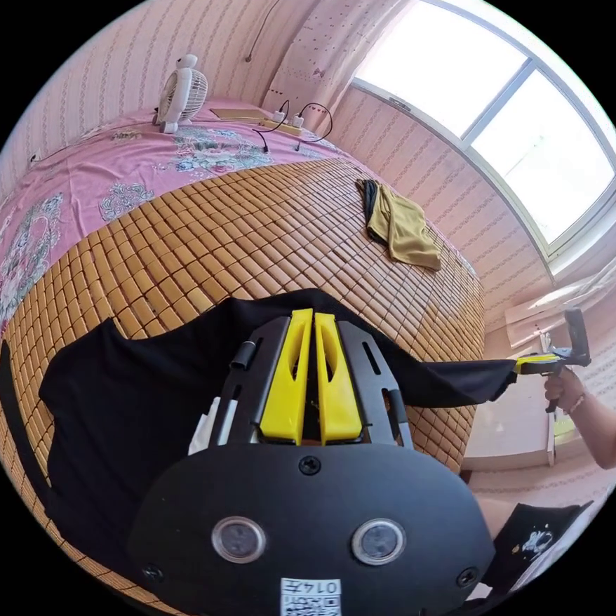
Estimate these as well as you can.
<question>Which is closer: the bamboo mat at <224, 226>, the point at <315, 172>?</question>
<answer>the bamboo mat at <224, 226></answer>
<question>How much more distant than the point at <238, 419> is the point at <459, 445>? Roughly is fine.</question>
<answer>21 cm</answer>
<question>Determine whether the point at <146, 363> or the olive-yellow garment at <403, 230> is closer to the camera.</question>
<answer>the point at <146, 363></answer>
